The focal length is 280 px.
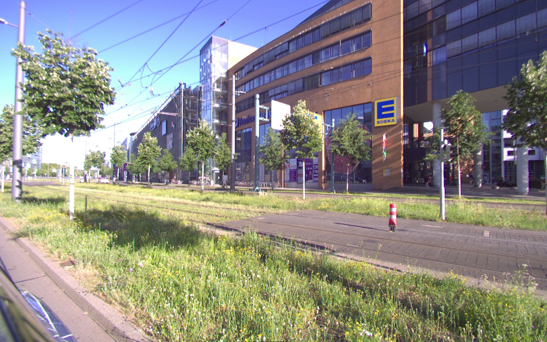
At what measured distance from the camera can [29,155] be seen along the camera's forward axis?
659 inches

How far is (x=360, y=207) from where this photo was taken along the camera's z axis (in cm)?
1373

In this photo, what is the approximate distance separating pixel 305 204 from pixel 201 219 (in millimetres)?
6644

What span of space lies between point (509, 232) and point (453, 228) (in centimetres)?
141

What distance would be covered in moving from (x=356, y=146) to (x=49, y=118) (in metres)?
24.6

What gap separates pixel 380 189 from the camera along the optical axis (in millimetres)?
32811

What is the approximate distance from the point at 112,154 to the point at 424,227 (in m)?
41.5

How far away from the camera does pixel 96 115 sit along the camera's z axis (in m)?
8.38

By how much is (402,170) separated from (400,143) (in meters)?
2.97

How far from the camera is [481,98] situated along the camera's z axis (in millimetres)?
30297

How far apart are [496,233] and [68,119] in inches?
502

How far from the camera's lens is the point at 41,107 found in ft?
27.5

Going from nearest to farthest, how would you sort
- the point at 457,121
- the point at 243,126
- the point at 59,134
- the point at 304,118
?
1. the point at 59,134
2. the point at 304,118
3. the point at 457,121
4. the point at 243,126

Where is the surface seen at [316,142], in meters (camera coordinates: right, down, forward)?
(2.93, -1.62, 17.43)

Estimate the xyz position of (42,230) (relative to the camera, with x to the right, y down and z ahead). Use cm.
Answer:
(-523, 135, 656)

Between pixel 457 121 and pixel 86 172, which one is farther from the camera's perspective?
pixel 86 172

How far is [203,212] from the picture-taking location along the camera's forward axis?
13.7 metres

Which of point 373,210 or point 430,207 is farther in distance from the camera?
point 430,207

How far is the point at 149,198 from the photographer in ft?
73.8

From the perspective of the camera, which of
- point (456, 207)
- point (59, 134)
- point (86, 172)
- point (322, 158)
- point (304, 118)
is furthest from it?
point (86, 172)

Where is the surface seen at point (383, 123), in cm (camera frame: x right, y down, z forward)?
(1307, -513, 3242)

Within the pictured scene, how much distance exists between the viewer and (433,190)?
2898 centimetres

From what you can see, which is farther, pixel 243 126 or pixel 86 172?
pixel 86 172
